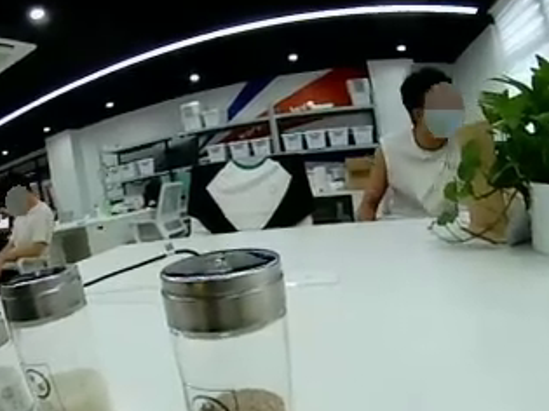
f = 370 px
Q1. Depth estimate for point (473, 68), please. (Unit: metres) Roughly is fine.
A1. 4.1

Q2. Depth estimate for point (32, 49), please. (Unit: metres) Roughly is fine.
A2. 2.6

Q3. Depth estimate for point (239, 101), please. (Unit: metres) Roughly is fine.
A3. 5.4

